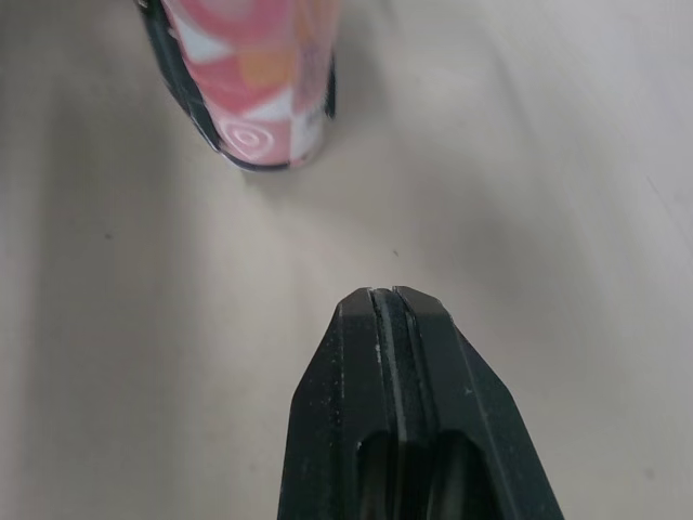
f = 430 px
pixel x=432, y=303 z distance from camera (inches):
3
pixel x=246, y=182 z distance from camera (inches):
10
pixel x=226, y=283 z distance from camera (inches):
9
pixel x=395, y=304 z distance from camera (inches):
3
